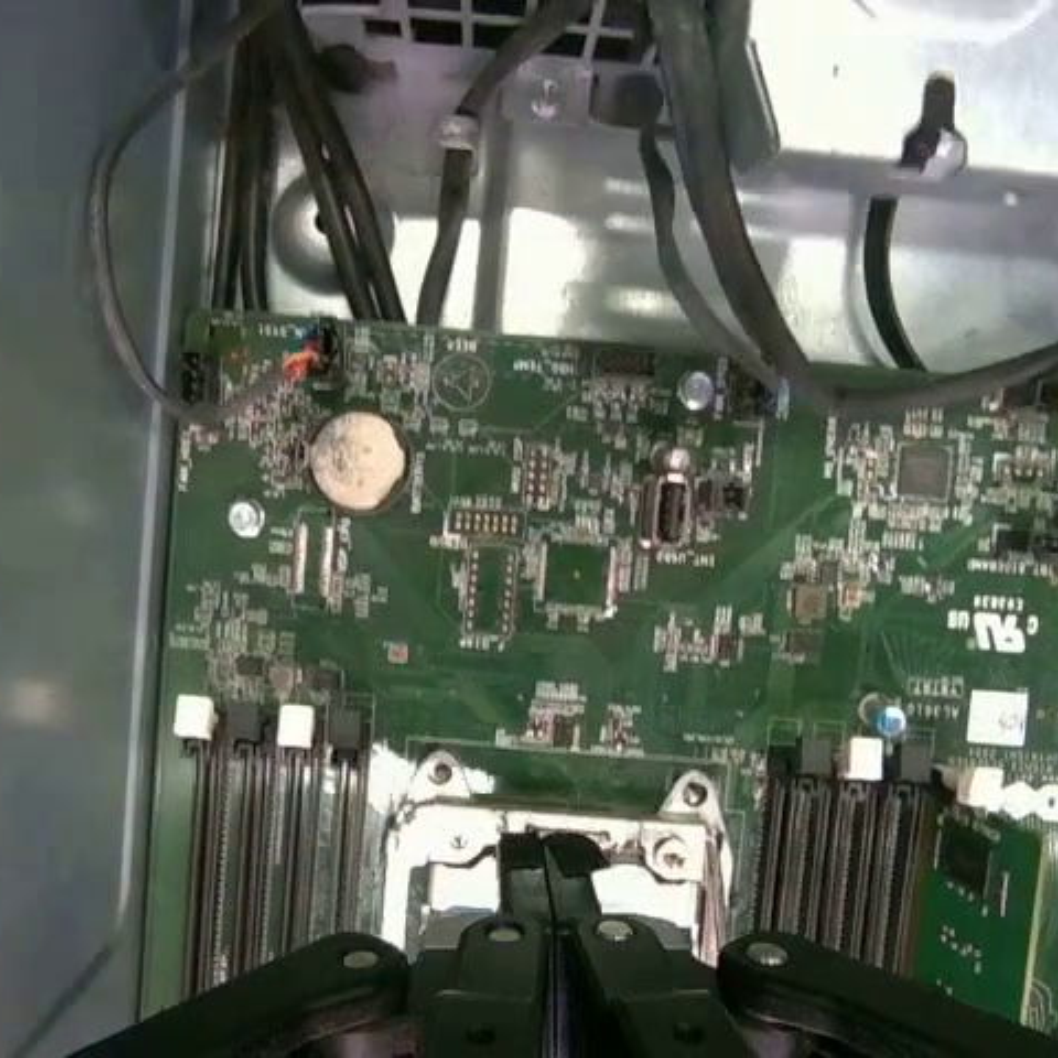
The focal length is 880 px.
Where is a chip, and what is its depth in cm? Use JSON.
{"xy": [924, 463], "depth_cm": 19.1}
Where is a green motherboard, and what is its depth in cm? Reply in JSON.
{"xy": [580, 574], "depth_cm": 19.1}
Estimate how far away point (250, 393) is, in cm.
17.0
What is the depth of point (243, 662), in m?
0.19
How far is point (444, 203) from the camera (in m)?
0.20
